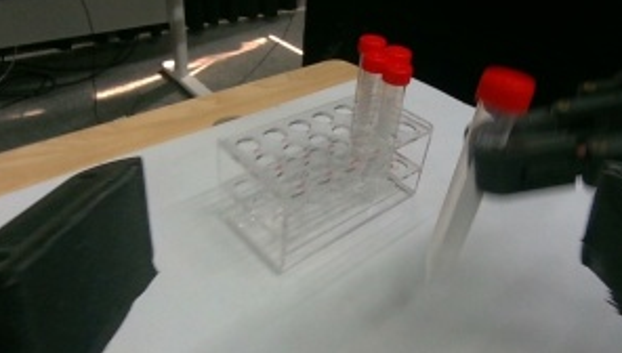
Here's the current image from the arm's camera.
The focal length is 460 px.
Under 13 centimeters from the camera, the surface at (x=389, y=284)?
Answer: no
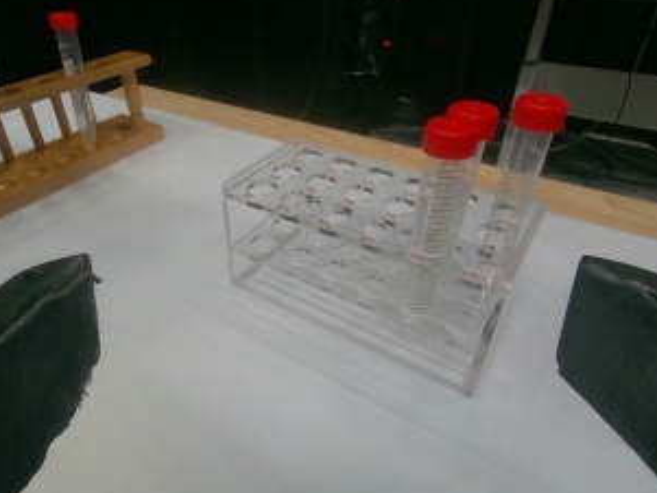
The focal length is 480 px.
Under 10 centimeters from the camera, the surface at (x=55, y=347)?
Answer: yes
